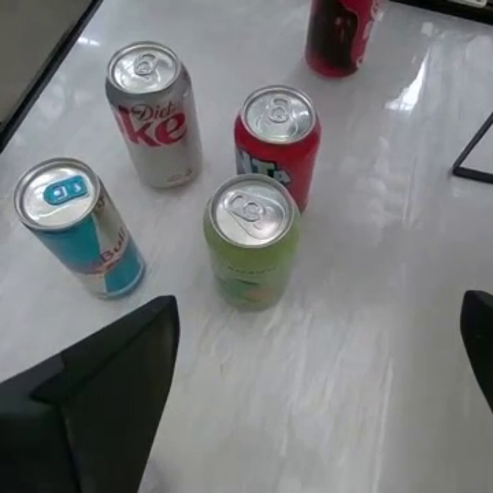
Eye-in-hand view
Q: Is the gripper's horizontal pixel coordinate larger or smaller than the blue can at <81, 226>'s, when x is measured from the left edge of the camera image?
[A] larger [B] smaller
A: [A]
Q: Suppose someone exchanges the positions of the silver can at <154, 115> and the green can at <254, 238>; where would the green can at <254, 238> sit relative to the silver can at <154, 115> in the photo, right or left?
[A] left [B] right
A: [A]
Q: To hold on to the blue can at <81, 226> for as long as possible while panning, which way should the camera go, right or left?
[A] left [B] right
A: [A]
Q: Should a stitched panorama frame go on the left or right edge to reveal more space on the silver can at <154, 115>'s side of the gripper?
[A] right [B] left
A: [B]
